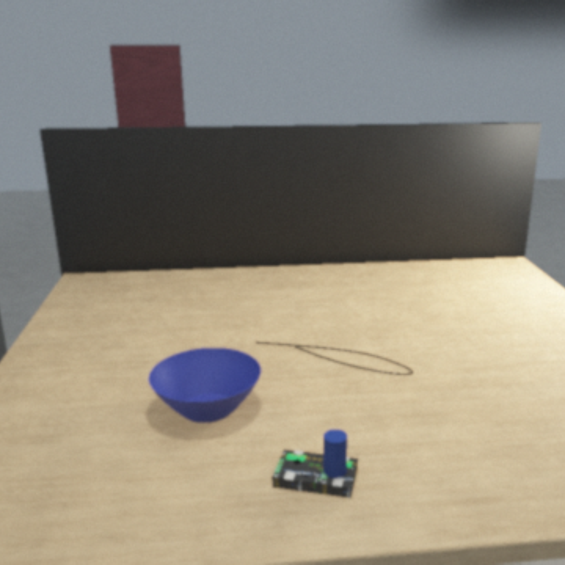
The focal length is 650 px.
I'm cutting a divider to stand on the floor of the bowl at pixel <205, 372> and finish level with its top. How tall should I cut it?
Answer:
About 0.060 m.
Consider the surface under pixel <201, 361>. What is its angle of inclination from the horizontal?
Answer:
About 58 degrees.
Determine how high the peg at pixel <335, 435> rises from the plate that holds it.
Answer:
About 0.052 m.
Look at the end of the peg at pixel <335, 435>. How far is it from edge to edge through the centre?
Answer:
About 0.030 m.
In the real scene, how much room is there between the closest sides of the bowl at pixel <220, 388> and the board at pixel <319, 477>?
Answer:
About 0.102 m.
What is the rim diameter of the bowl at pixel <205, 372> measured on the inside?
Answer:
About 0.163 m.
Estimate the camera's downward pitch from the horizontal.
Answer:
About 21 degrees.
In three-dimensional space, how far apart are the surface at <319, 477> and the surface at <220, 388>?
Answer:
About 0.277 m.
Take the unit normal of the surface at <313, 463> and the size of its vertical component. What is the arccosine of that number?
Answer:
About 0 degrees.
